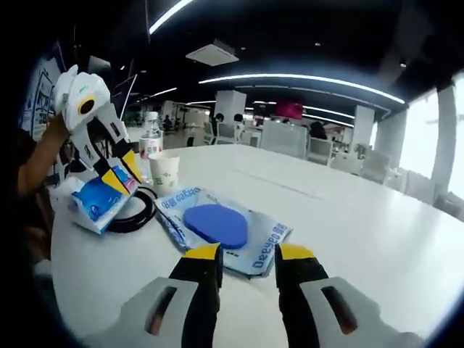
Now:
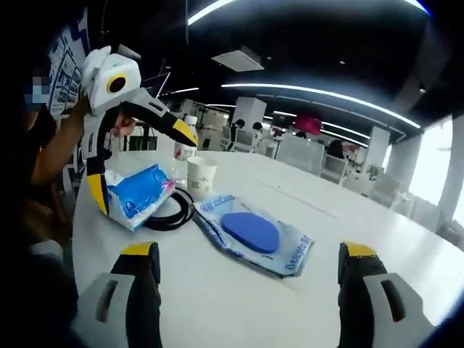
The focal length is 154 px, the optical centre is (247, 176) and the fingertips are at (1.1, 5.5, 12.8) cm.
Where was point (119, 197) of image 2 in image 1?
[82, 202]
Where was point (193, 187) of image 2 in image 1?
[158, 184]
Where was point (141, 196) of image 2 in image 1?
[105, 198]
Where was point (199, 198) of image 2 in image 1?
[163, 194]
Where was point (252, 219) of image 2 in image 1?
[219, 210]
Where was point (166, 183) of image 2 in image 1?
[127, 183]
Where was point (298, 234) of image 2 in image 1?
[270, 223]
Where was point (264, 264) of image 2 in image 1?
[228, 263]
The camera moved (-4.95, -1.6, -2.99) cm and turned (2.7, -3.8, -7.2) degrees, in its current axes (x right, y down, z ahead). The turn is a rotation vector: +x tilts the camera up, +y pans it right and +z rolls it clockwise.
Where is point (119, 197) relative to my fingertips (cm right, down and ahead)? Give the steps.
In image 1: (82, 202)
Lens distortion: too large to triangulate
Depth ≈ 15.6 cm
Right of the camera ≈ -17.6 cm
Down from the camera ≈ 3.0 cm
From the fingertips = (right, down, depth) − fingertips = (-17.6, 3.0, 15.6) − (1.1, 5.5, 12.8) = (-18.7, -2.5, 2.8) cm
Between the fingers? no
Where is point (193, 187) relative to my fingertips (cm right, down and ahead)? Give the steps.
In image 1: (158, 184)
Lens distortion: too large to triangulate
Depth ≈ 32.1 cm
Right of the camera ≈ -11.6 cm
Down from the camera ≈ 2.4 cm
From the fingertips = (right, down, depth) − fingertips = (-11.6, 2.4, 32.1) − (1.1, 5.5, 12.8) = (-12.7, -3.1, 19.3) cm
Between the fingers? no
